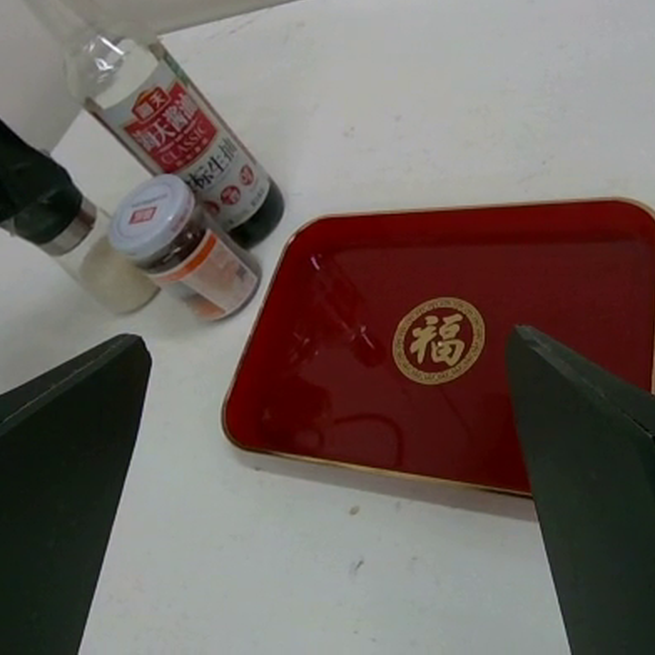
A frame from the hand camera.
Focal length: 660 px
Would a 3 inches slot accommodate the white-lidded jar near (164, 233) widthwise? Yes
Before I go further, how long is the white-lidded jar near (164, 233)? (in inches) 4.2 inches
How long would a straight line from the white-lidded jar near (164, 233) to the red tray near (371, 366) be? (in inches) 5.9 inches
